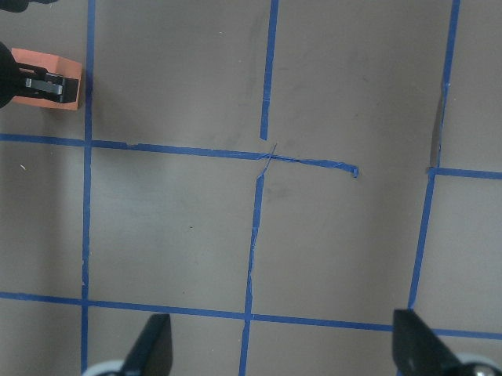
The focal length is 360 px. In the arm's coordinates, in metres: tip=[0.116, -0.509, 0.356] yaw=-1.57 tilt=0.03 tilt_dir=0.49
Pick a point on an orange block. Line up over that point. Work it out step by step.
Orange block: at (56, 64)
Spot straight below the gripper: (266, 209)
Error right in the picture ≈ -0.250 m
Error up in the picture ≈ 0.190 m
Picture right, in the arm's axes = (cos(yaw), sin(yaw)) = (cos(-1.57), sin(-1.57)) = (0.001, -1.000)
Picture up, in the arm's axes = (-sin(yaw), cos(yaw)) = (1.000, 0.001)
Move = error right × picture right + error up × picture up = -0.250 × (0.001, -1.000) + 0.190 × (1.000, 0.001) = (0.190, 0.250) m
Target = tip + move = (0.116, -0.509) + (0.190, 0.250) = (0.306, -0.259) m
Length of the move = √(0.190² + 0.250²) = 0.314 m
Lined up already (within 0.02 m)? 0.314 ≥ 0.02, so no
